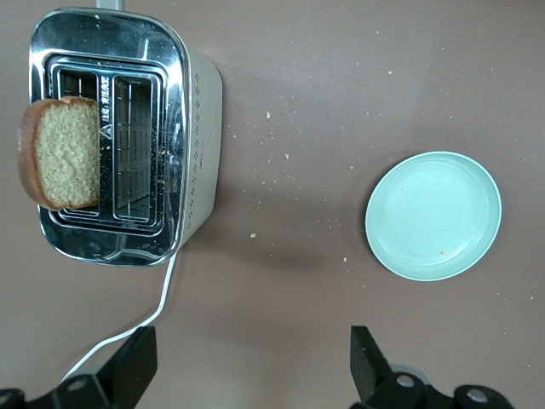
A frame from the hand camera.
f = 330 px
Relative to the gripper in the camera image, which side does the toaster leave unoccupied, left or right? Format: JSON Answer: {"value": "right"}
If the toaster were pushed a little toward the right edge of the frame, would it get farther from the centre? Format: JSON Answer: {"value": "no"}
If the robot was trying to centre the pale mint-green plate @ column 434, row 213, did its aim overshoot to the left? Format: JSON Answer: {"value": "yes"}
